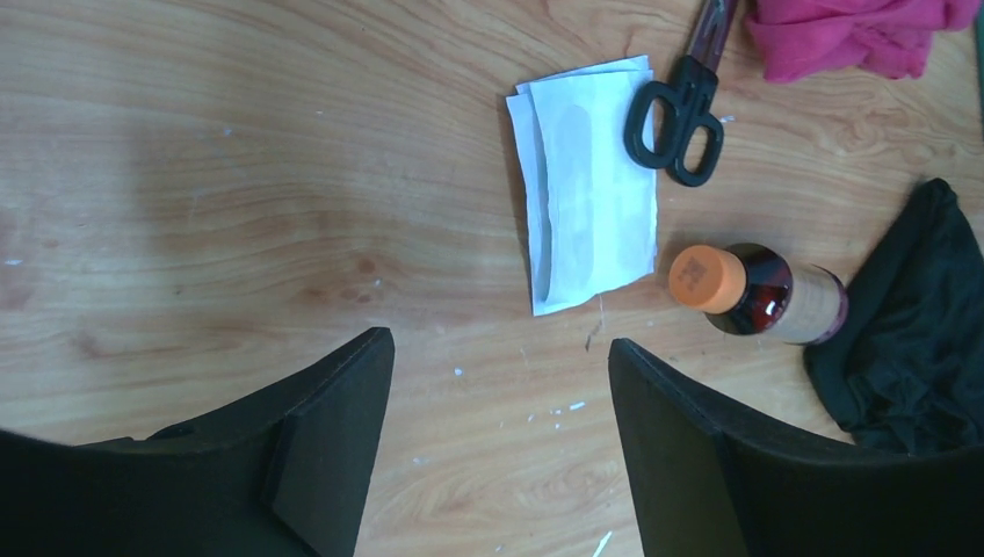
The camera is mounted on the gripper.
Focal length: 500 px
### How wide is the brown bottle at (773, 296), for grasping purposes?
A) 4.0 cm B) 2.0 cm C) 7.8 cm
A

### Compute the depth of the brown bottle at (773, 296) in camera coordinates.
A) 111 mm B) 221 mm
B

